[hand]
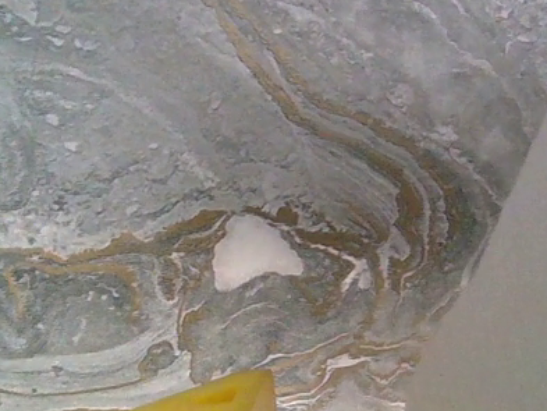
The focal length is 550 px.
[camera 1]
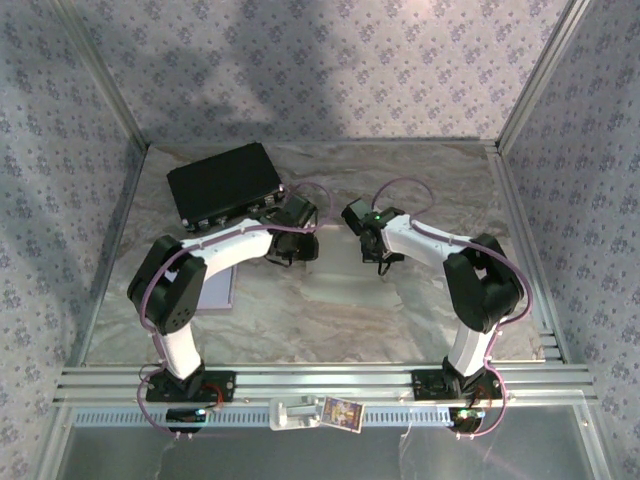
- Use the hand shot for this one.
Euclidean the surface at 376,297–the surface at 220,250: 1.6 in
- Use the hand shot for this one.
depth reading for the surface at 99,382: 5.3 in
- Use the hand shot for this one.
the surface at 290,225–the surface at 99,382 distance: 2.3 in
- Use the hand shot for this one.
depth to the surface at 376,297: 5.5 in
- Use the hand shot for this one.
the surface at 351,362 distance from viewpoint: 5.6 in
